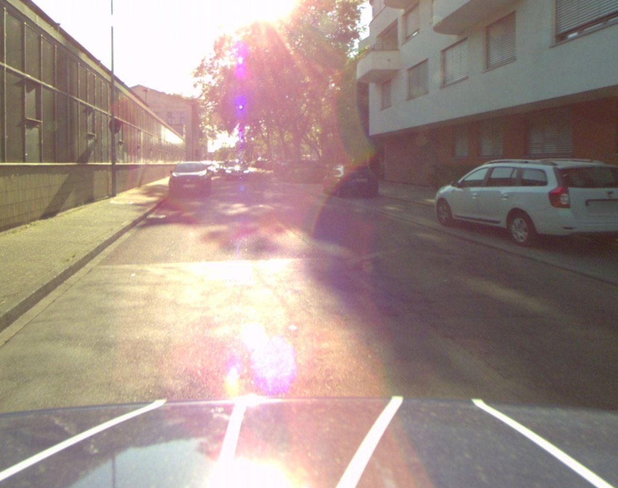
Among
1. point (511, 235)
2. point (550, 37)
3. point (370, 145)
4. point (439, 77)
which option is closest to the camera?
point (511, 235)

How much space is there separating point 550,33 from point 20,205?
13994 mm

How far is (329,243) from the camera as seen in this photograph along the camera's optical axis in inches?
329

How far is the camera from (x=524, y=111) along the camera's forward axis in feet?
55.2

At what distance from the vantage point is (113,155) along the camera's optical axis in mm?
16068

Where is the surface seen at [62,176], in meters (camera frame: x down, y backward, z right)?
(-1.71, -11.13, -6.50)

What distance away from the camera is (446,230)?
10.7 m

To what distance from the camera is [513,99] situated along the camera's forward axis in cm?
1475

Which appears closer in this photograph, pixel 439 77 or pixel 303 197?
pixel 303 197

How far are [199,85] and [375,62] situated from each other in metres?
28.6

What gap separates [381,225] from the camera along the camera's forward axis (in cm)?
1091

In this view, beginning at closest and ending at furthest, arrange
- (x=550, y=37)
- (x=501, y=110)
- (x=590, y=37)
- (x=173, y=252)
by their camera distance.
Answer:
(x=173, y=252), (x=590, y=37), (x=550, y=37), (x=501, y=110)

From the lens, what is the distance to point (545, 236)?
31.8 ft

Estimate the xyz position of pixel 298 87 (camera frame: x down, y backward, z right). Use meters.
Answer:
(-14.83, -42.08, -1.16)

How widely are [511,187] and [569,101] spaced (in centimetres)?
791

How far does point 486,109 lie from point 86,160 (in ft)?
46.5

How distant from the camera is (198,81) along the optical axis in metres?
45.9

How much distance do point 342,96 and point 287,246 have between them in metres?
28.7

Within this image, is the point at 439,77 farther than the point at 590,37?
Yes

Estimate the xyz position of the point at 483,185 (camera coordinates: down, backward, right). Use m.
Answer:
(-1.26, -9.87, 3.44)

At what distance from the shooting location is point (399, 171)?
29644 mm

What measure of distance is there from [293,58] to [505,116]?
33.7 metres

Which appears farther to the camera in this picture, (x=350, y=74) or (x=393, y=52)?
(x=350, y=74)
